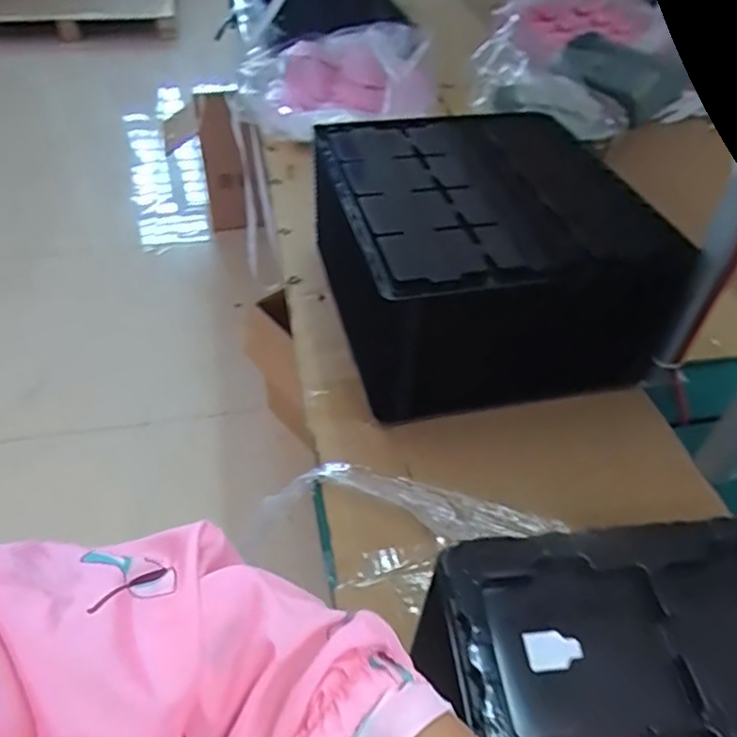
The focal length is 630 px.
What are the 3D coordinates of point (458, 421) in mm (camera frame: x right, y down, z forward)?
(103, 61, 722)

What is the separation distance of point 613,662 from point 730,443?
40.1cm

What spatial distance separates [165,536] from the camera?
26.2 centimetres

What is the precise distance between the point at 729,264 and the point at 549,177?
235 millimetres

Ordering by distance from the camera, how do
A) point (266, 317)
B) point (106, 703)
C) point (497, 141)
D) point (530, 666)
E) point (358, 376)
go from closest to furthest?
point (106, 703), point (530, 666), point (358, 376), point (497, 141), point (266, 317)

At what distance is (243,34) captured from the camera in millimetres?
1834

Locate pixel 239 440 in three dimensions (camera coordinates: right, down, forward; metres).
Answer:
(-0.346, 0.193, 1.679)

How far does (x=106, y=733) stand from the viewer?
0.584 ft

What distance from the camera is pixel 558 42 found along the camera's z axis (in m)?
1.70

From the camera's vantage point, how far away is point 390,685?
20.1 centimetres

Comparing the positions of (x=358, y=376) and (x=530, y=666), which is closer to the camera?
(x=530, y=666)

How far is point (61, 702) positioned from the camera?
0.17 meters

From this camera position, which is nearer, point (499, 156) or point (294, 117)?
point (499, 156)

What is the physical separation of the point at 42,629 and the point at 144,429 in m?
1.58

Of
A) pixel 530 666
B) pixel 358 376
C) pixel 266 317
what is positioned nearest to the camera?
pixel 530 666

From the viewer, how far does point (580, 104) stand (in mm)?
1288

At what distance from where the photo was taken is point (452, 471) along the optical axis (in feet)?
2.29

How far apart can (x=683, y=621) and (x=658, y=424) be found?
374 millimetres

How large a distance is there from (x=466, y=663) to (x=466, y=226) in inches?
18.23

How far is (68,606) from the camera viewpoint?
0.648ft

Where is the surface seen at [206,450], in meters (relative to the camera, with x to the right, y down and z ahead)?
(-0.438, 0.222, 1.690)

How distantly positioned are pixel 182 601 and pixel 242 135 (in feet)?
5.13

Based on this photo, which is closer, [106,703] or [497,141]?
[106,703]
